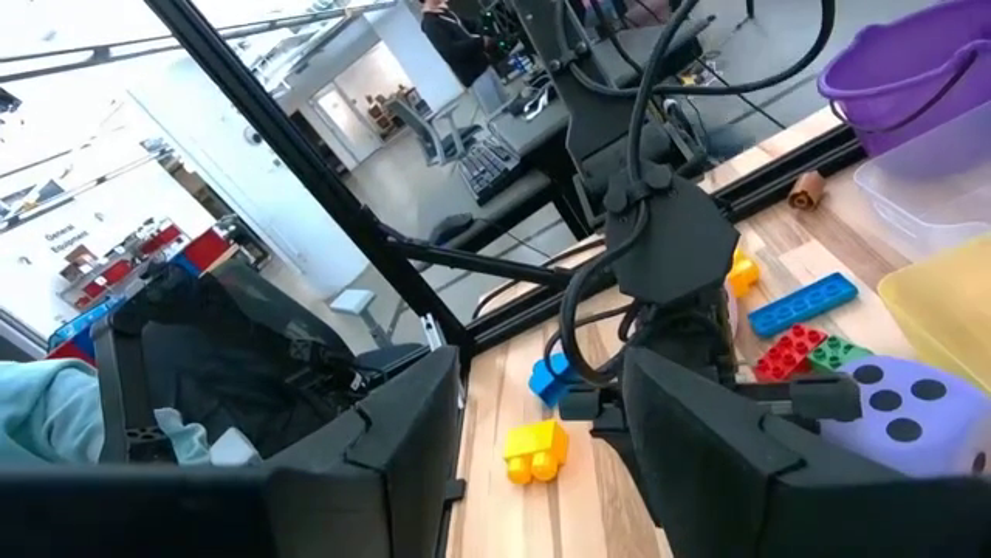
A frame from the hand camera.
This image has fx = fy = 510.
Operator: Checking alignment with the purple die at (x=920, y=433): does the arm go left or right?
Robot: Right.
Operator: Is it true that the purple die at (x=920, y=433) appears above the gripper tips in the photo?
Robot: No.
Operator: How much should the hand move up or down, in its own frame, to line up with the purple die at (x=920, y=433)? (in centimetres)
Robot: 13.0 centimetres down.
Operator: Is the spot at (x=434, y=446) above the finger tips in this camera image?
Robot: No.
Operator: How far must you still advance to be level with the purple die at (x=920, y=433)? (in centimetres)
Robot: Approx. 14.7 centimetres.
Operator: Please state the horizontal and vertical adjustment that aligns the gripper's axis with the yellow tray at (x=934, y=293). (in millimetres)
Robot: 335 millimetres to the right, 92 millimetres down.
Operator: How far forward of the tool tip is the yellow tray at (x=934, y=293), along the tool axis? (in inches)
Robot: Approx. 10.7 inches.
